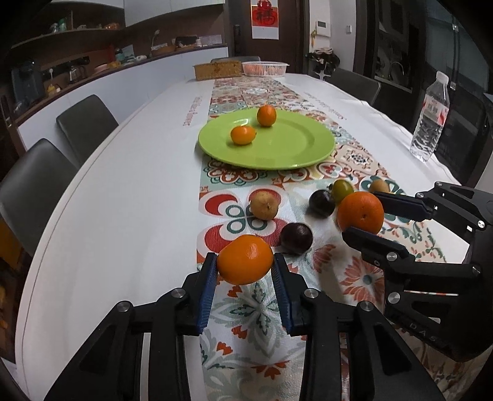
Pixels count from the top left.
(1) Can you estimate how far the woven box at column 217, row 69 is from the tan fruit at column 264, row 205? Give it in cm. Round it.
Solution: The direct distance between the tan fruit at column 264, row 205 and the woven box at column 217, row 69 works out to 99 cm.
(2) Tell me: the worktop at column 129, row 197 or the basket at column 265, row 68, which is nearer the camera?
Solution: Comparing how far the worktop at column 129, row 197 and the basket at column 265, row 68 are from the camera, the nearer is the worktop.
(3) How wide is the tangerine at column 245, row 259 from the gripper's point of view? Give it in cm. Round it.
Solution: Edge to edge, the tangerine at column 245, row 259 spans 3 cm.
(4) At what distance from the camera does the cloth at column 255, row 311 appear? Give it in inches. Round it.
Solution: The distance from the camera to the cloth at column 255, row 311 is 5 in.
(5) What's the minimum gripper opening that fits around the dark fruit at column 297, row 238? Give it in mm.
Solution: The true width of the dark fruit at column 297, row 238 is 29 mm.
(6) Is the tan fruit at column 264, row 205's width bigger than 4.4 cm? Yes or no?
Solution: no
